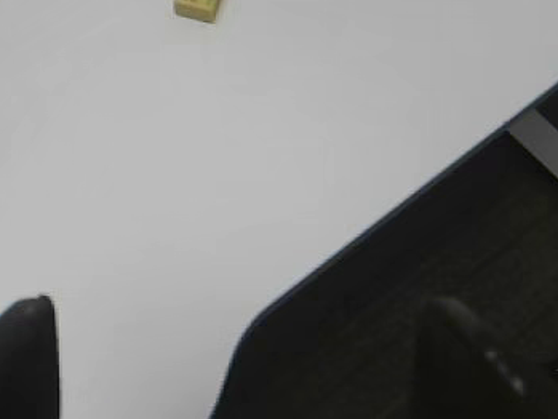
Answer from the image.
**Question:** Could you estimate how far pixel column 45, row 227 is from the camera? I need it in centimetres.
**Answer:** 34.3 cm.

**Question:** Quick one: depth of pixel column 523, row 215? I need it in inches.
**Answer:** 45.9 in.

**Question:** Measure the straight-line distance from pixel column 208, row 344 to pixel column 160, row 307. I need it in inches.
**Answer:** 1.0 in.

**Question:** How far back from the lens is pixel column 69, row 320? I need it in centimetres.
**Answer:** 32.7 cm.

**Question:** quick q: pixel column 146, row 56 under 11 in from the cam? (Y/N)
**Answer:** N.

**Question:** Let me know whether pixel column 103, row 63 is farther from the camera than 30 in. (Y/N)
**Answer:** N.

